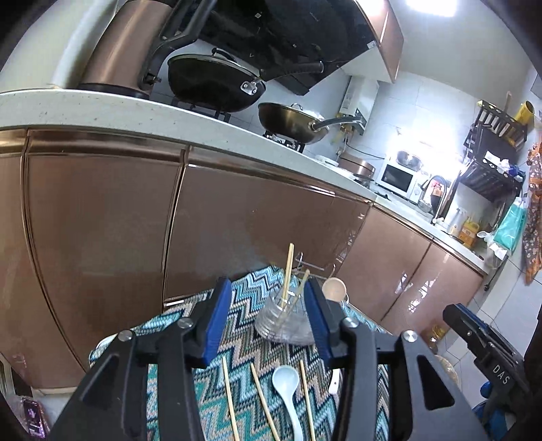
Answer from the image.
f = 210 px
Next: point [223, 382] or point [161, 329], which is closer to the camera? Point [223, 382]
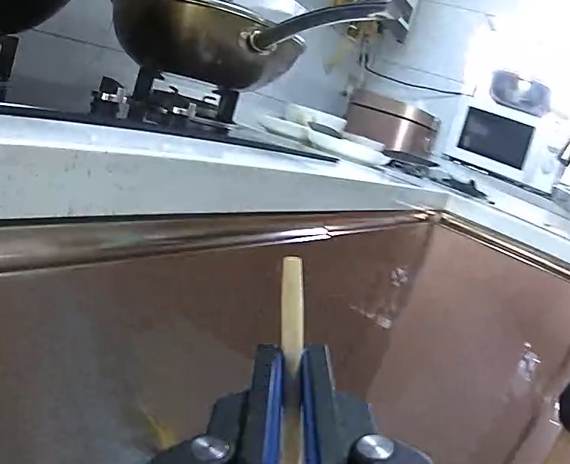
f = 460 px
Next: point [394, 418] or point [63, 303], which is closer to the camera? Point [63, 303]
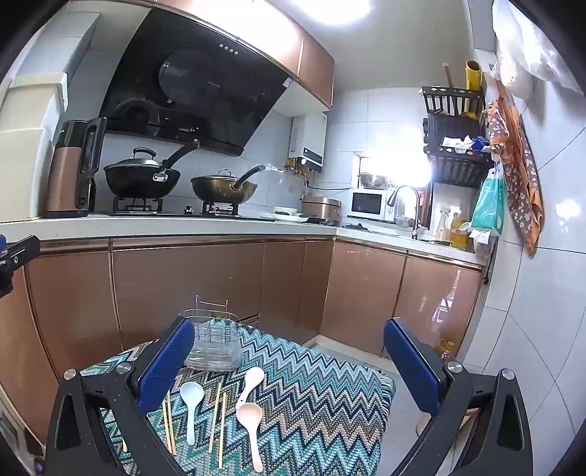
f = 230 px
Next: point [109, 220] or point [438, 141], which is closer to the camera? Point [109, 220]
